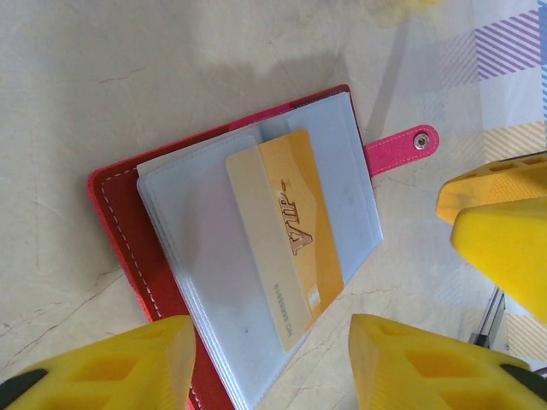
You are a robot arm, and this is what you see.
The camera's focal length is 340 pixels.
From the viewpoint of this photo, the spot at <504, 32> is 0.56 metres away.
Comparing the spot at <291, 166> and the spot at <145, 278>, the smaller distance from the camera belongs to the spot at <145, 278>.
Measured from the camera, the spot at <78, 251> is 0.09 metres away.
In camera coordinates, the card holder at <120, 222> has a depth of 0.09 metres.
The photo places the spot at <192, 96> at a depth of 0.12 metres.
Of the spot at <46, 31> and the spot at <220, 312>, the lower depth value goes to the spot at <46, 31>.
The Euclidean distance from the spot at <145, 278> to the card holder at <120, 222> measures 0.02 metres.
